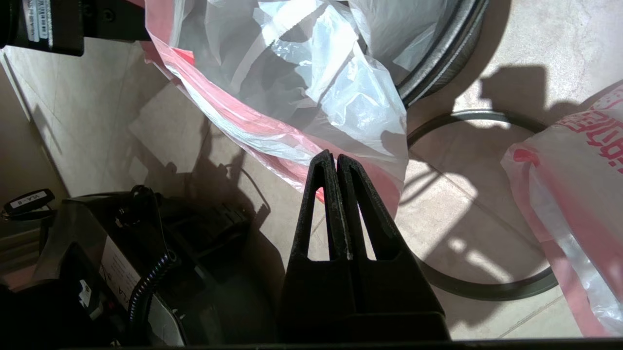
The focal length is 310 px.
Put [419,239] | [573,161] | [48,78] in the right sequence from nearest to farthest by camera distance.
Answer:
1. [573,161]
2. [419,239]
3. [48,78]

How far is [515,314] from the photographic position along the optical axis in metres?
0.405

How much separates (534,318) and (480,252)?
0.103m

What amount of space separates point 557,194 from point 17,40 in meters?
0.356

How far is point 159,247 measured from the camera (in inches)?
17.11

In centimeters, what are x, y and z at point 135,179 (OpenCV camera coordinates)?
(-43.8, 0.8, 77.1)

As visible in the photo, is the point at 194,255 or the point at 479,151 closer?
the point at 479,151

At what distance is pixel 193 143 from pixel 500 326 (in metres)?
0.602

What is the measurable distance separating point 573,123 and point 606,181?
68mm

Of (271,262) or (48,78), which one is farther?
(48,78)

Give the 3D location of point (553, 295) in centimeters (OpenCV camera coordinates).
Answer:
(29.3, 14.6, 37.8)

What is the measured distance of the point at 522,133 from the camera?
37.0cm

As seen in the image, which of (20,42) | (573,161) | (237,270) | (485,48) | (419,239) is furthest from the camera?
(237,270)

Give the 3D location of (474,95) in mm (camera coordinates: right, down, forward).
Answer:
(201, -100, 388)

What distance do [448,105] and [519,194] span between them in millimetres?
136

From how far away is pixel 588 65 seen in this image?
0.329 meters

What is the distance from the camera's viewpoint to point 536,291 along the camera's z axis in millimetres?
387

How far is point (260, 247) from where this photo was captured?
1.990 feet

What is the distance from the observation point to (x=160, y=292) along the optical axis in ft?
1.341

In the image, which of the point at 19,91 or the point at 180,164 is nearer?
the point at 180,164

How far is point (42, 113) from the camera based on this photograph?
1008 millimetres

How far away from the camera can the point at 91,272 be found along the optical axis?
49.6 centimetres

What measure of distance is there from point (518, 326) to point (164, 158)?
701mm
